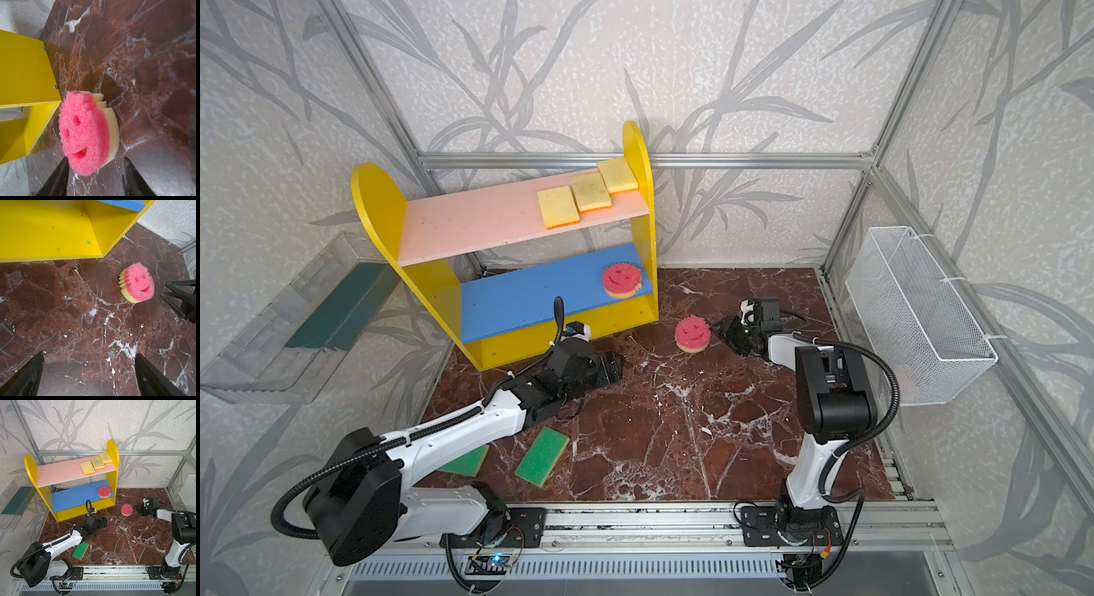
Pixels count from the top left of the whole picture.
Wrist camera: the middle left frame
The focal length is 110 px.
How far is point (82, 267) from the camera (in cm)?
27.2
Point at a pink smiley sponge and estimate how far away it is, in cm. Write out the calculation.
Pixel: (138, 286)
Endpoints: (129, 266), (142, 301)
Span in the image = √((142 − 129)² + (301 − 266)²) = 37 px
Physical span ≈ 9.5 cm
Depth = focal length × physical span / span in the image = 110 × 9.5 / 37 = 28.2 cm
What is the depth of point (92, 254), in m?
0.28
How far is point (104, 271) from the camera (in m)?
0.30
